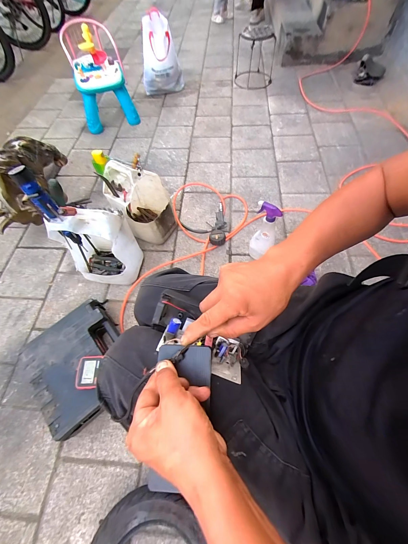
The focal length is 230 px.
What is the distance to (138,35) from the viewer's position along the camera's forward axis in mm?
1928

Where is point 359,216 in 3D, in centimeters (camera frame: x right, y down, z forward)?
(22.6, -8.1, 33.4)

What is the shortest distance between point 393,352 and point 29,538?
953mm

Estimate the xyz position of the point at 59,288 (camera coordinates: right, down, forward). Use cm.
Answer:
(-59.2, 6.6, 93.9)

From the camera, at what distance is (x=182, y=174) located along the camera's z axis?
126.1 centimetres

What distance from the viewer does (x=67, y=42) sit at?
1465 millimetres

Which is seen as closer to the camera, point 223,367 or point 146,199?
point 223,367

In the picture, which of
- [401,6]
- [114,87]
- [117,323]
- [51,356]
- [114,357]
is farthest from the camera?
[401,6]

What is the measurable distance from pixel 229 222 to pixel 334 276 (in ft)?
2.36

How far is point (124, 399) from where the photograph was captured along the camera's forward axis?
0.34 m

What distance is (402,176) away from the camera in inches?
11.75

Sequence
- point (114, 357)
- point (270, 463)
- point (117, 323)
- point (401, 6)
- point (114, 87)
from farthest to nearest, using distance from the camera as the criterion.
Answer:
1. point (401, 6)
2. point (114, 87)
3. point (117, 323)
4. point (114, 357)
5. point (270, 463)

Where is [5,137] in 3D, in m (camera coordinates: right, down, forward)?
(-1.191, -0.808, 1.377)

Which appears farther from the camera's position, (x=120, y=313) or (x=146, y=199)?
(x=146, y=199)

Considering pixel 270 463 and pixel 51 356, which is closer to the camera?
pixel 270 463

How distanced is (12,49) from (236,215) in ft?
7.37

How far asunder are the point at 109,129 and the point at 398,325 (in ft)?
5.43

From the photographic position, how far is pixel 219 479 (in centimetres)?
20.8

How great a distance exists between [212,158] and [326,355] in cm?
129.4

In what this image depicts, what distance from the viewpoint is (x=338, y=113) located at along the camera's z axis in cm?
146.0

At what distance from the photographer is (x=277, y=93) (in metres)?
1.75

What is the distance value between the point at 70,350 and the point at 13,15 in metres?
2.44

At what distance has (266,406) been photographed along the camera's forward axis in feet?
1.09
